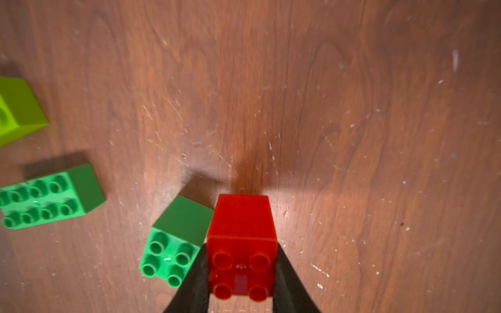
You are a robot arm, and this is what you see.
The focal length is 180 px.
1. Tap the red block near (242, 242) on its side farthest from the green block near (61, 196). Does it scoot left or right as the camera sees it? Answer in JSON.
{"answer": "left"}
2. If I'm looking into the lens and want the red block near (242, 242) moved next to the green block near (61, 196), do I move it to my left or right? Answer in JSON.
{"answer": "right"}
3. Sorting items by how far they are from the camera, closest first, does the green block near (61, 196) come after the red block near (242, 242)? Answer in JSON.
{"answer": "yes"}
